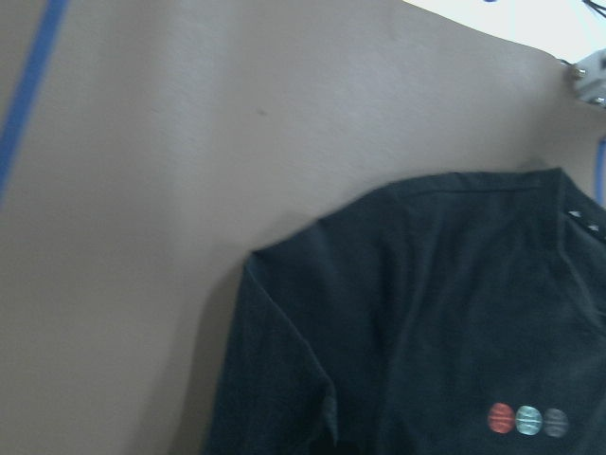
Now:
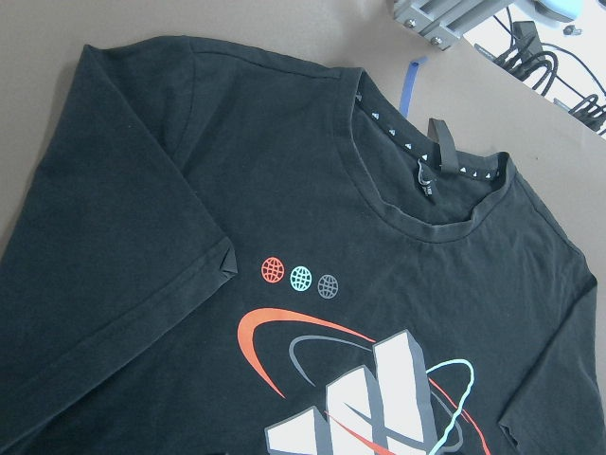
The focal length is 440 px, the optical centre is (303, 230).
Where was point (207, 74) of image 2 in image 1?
[417, 218]
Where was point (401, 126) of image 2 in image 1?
[603, 218]
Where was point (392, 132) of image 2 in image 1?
[594, 228]
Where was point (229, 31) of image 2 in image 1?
[425, 160]
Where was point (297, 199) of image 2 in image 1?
[516, 332]
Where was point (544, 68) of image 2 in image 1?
out of view
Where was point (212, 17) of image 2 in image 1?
[408, 149]
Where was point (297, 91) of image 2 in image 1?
[499, 210]
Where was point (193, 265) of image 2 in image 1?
[433, 433]
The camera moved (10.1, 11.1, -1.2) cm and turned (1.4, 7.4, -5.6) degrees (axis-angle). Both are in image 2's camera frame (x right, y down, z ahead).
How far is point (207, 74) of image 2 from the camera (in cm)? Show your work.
Same point in image 1: (417, 218)
Lens distortion: small
With the camera's turn undone = (417, 218) rotated by (-1.4, -7.4, 5.6) degrees = (358, 237)
Parallax in y = 237 - 74 = 163 px
Pixels from centre = 237 - 230 = 7 px
Depth = (focal length · move down - pixels from centre · move ahead) / parallax = (440 · 11.1 - 7 · (-1.2)) / 163 = (4884 - (-8.4)) / 163 = 4892.4 / 163 = 30.0 cm
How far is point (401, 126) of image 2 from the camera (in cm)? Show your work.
Same point in image 1: (603, 218)
Lens distortion: small
With the camera's turn undone = (603, 218) rotated by (-1.4, -7.4, 5.6) degrees = (526, 254)
Parallax in y = 254 - 126 = 128 px
Pixels from centre = 254 - 230 = 24 px
Depth = (focal length · move down - pixels from centre · move ahead) / parallax = (440 · 11.1 - 24 · (-1.2)) / 128 = (4884 - (-28.8)) / 128 = 4912.8 / 128 = 38.4 cm
